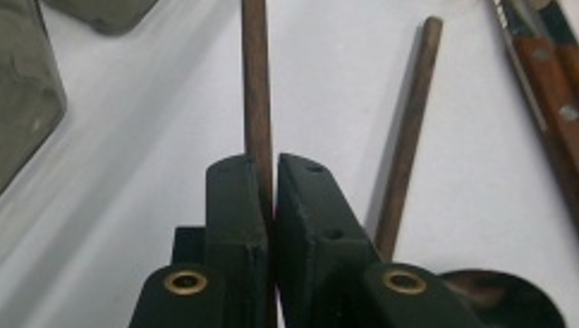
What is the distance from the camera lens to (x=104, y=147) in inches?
6.62

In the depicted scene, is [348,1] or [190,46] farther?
[348,1]

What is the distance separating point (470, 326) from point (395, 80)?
5.95 inches

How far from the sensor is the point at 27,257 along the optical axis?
146mm

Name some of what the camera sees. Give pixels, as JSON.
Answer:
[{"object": "thin brown chopstick", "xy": [254, 34]}]

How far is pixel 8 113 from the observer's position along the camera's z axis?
0.137 m

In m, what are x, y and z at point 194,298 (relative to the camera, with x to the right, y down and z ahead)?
(-0.013, 0.018, 0.067)

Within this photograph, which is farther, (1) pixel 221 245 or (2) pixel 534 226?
(2) pixel 534 226

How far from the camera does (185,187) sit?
16.7cm

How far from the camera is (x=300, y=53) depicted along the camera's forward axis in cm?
20.4

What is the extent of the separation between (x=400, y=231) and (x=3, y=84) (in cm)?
12.8

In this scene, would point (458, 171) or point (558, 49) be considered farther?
point (558, 49)

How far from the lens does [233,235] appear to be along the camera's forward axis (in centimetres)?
7.9

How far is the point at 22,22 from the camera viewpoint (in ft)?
0.411

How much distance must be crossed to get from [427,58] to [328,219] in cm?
14.3

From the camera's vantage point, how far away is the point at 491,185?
191 mm

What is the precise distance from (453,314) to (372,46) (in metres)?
0.159

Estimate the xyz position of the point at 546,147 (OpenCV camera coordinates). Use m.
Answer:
(0.091, -0.006, 0.200)
